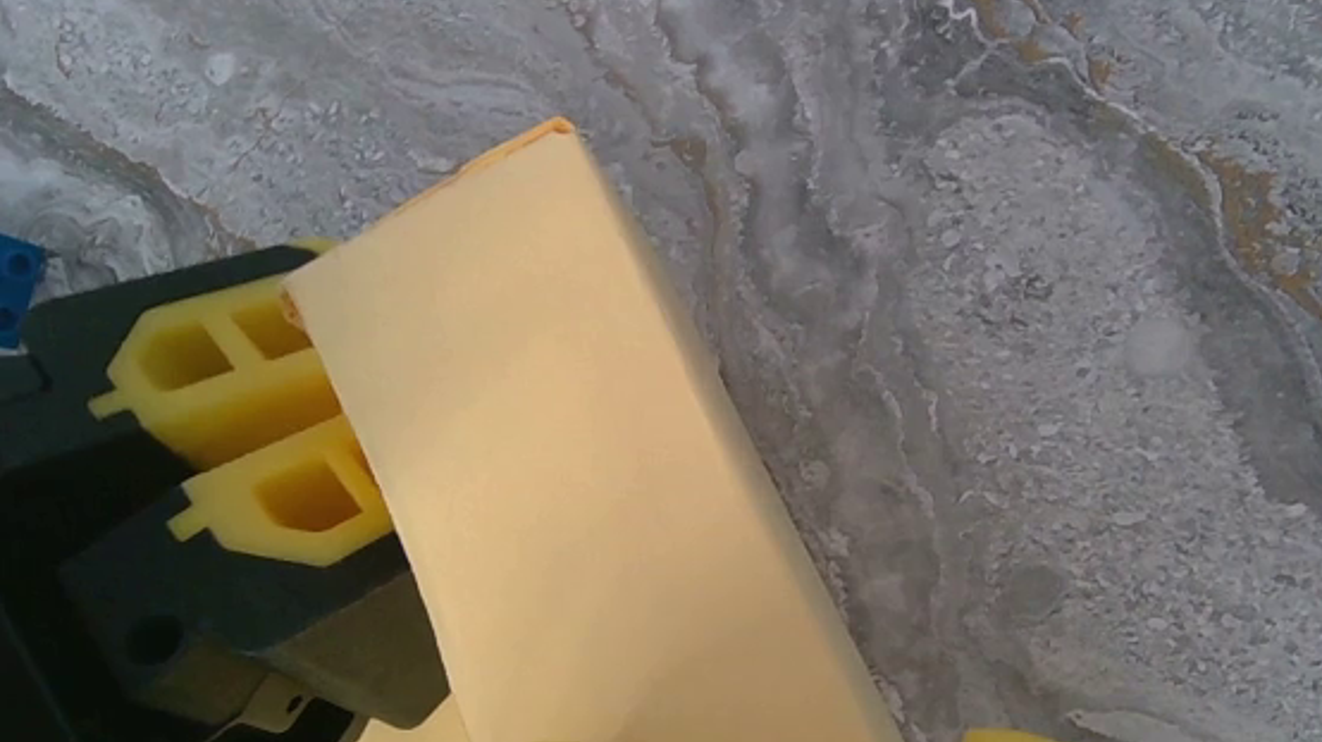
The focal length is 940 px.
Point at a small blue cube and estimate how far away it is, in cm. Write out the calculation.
Location: (22, 261)
Edges: (21, 242), (21, 330)
Apparent size = 330 - 242 = 88 px
Actual size ~ 2.5 cm
Distance = focal length * actual size / apparent size = 940 * 2.5 / 88 = 26.7 cm
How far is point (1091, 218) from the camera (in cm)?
19.2
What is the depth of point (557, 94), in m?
0.233
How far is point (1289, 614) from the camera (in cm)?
17.1
